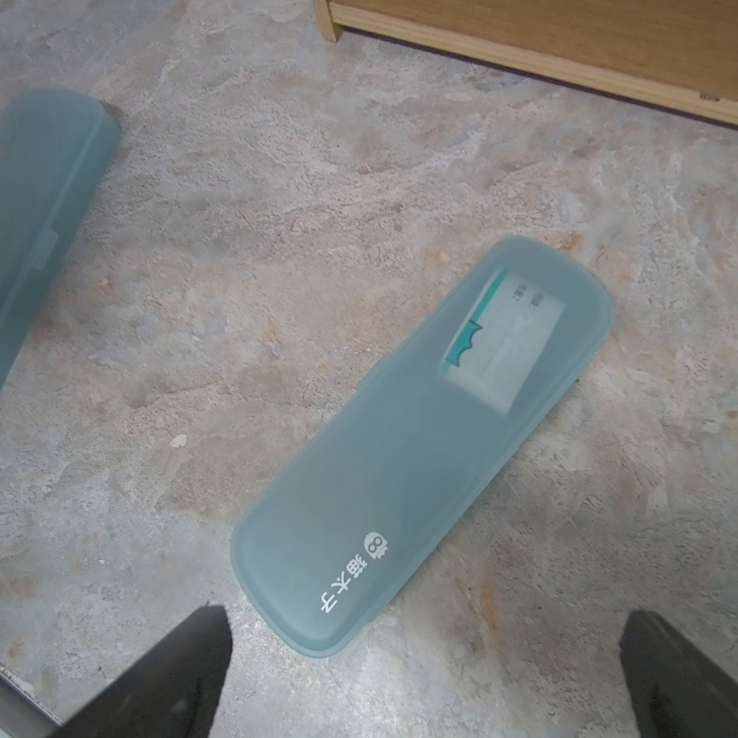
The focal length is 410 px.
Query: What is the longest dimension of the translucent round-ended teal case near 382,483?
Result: 22.3cm
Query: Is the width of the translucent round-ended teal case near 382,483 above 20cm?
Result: No
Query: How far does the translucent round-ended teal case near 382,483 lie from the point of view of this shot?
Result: 19.2cm
